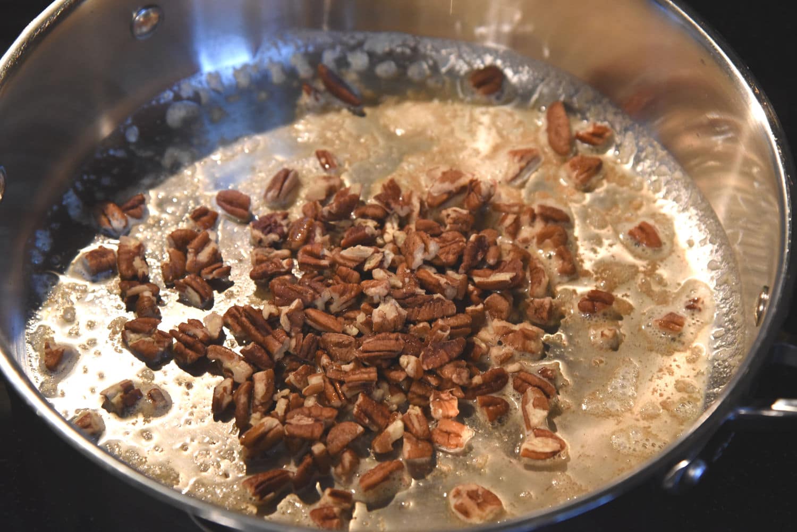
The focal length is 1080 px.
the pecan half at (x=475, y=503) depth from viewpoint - 13 in
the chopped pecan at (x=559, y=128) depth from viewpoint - 16 in
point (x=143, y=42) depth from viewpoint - 16 in
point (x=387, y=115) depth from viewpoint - 17 in
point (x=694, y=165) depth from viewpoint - 16 in
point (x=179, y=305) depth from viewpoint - 15 in
